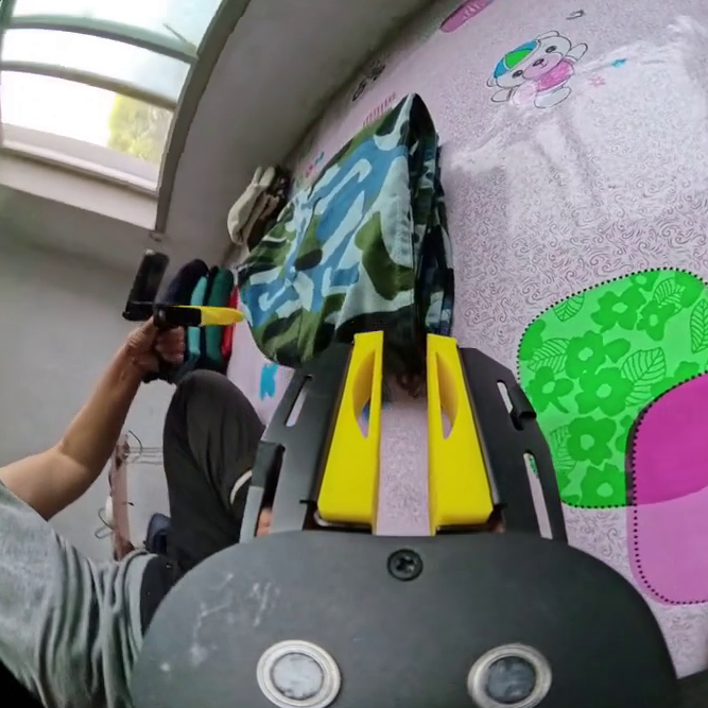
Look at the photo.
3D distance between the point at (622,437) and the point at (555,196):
7 inches.
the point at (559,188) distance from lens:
6 inches.
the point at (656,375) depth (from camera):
4 inches.
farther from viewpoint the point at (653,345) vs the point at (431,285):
The point at (431,285).
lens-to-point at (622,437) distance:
5 inches.
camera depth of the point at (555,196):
7 inches.
